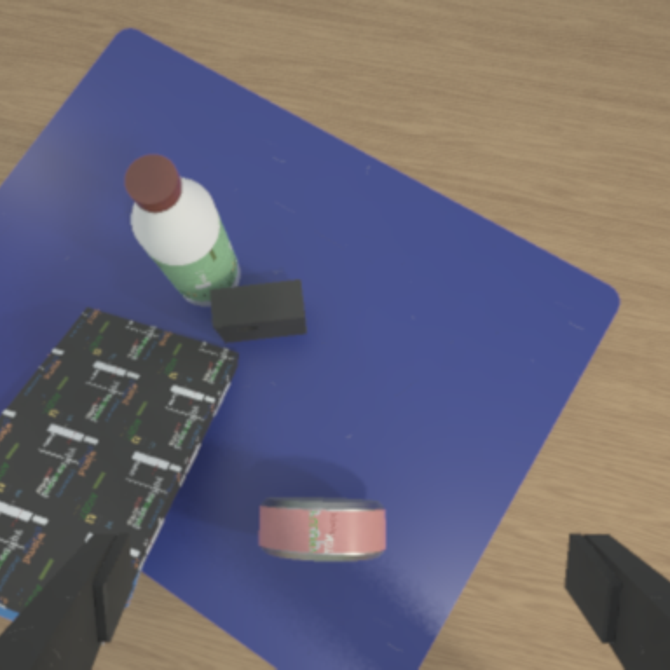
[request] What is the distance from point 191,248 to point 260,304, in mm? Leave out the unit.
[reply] 78
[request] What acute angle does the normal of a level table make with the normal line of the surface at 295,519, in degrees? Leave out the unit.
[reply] 23
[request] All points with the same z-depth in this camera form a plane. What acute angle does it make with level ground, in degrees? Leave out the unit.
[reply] 13
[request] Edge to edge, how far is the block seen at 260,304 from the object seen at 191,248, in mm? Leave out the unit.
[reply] 6
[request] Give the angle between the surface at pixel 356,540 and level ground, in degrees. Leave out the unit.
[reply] 31
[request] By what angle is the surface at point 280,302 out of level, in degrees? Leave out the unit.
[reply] 0
